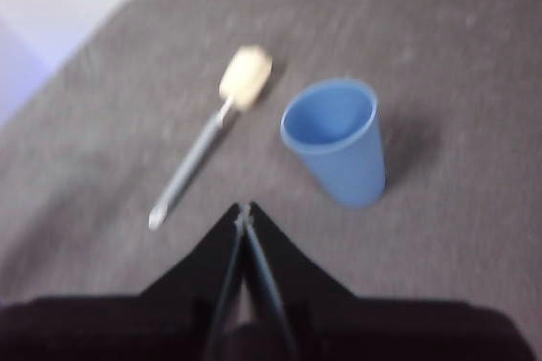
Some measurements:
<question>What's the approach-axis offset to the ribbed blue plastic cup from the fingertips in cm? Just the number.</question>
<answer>27.6</answer>
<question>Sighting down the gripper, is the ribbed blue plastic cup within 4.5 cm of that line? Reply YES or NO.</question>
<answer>NO</answer>
